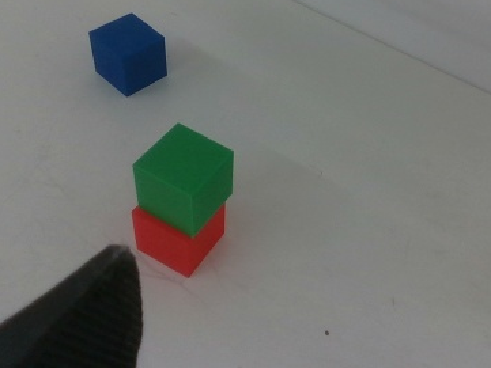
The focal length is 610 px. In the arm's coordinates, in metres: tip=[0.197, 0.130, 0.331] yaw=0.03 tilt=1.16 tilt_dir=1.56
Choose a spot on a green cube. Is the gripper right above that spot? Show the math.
Green cube: pixel (182, 170)
Spot straight below the gripper: below the image
Gap right in the image ≈ -0.062 m
Gap up in the image ≈ 0.221 m
Image right, in the arm's axes = (cos(yaw), sin(yaw)) = (cos(0.03), sin(0.03)) = (1.000, 0.030)
Image up, in the arm's axes = (-sin(yaw), cos(yaw)) = (-0.030, 1.000)
Move = gap right × image right + gap up × image up = -0.062 × (1.000, 0.030) + 0.221 × (-0.030, 1.000) = (-0.069, 0.219) m
Target = tip + move = (0.197, 0.130) + (-0.069, 0.219) = (0.128, 0.349) m
Length of the move = √((-0.069)² + 0.219²) = 0.230 m
Lined up (within 0.02 m)? 0.230 ≥ 0.02, so no
